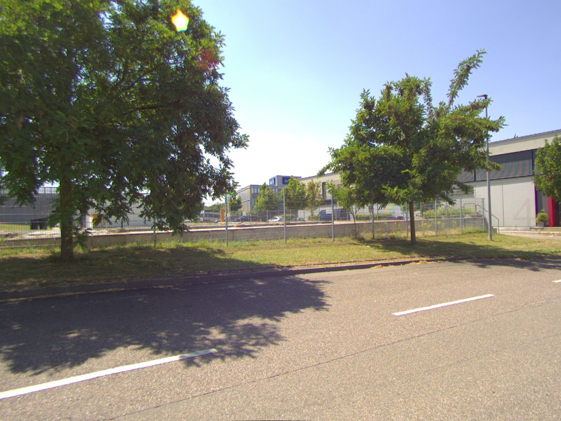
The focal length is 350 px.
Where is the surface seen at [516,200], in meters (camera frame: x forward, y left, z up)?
(36.94, -24.76, 1.02)

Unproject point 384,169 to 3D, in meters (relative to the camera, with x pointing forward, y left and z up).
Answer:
(14.42, -4.31, 1.64)

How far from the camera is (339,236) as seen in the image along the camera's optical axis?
1680 centimetres

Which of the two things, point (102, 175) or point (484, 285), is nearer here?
point (102, 175)

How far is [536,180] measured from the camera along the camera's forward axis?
3128cm

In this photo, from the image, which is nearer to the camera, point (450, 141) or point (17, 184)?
point (17, 184)

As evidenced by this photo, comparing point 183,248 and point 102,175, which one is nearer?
point 102,175

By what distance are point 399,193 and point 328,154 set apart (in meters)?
3.54

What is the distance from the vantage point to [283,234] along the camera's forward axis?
1350 centimetres

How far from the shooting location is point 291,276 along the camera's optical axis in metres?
8.62

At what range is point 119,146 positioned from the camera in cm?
662

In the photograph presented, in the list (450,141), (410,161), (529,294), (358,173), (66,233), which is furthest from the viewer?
(358,173)

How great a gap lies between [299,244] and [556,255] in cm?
971

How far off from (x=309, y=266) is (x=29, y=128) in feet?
22.7

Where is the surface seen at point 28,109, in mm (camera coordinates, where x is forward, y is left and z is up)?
(5559, 4122, 1583)

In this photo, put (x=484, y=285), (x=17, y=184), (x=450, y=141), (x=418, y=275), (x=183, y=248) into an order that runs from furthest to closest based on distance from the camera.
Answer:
(x=450, y=141) > (x=183, y=248) > (x=418, y=275) > (x=484, y=285) > (x=17, y=184)

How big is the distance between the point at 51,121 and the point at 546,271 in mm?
12894

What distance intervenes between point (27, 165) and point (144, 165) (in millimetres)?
1769

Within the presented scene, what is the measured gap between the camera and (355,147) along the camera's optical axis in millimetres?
15121

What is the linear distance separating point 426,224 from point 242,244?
1302 cm

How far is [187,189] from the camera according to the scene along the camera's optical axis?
9583 millimetres

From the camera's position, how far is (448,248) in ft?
47.5

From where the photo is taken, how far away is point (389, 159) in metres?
15.2
